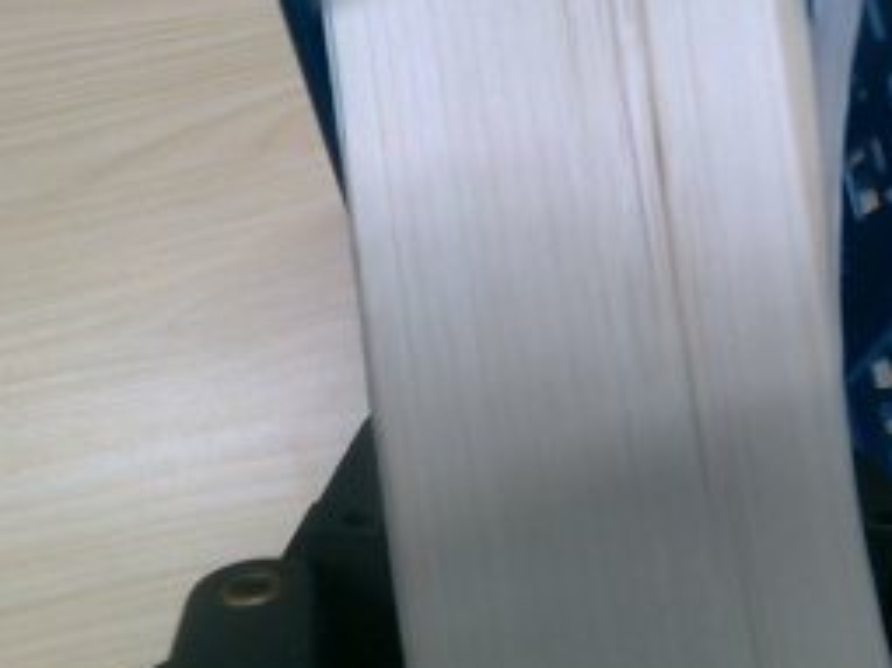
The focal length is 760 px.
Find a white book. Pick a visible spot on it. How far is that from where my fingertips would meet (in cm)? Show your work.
Where the fingertips would meet: at (583, 459), depth ≈ 11.4 cm
White book: at (592, 187), depth ≈ 6.9 cm
Forward = object depth − fingertip depth = 6.9 − 11.4 = -4.5 cm
Right of the fingertips ≈ -0.3 cm
Down from the fingertips ≈ -2.8 cm
Straight-line distance = √(forward² + right² + down²) = √((-4.5)² + (-0.3)² + (-2.8)²) = 5.3 cm
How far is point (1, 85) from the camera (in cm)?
29.1
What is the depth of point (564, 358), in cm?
6.8
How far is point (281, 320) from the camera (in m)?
0.29
